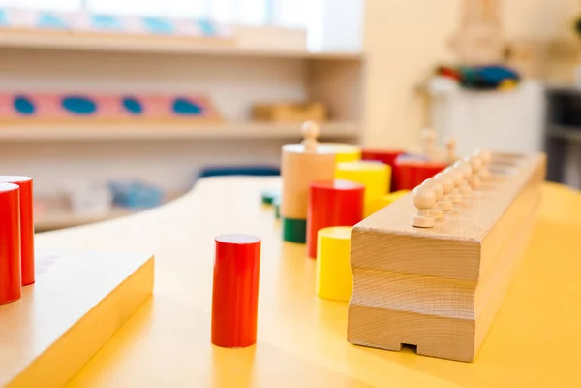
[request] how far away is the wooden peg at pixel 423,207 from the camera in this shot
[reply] The camera is 56.0 centimetres from the wooden peg at pixel 423,207.
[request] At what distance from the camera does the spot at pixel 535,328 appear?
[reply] The depth is 60.7 centimetres.
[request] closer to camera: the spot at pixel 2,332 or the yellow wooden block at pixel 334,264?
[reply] Looks like the spot at pixel 2,332.
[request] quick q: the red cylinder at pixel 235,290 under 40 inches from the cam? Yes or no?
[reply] Yes.
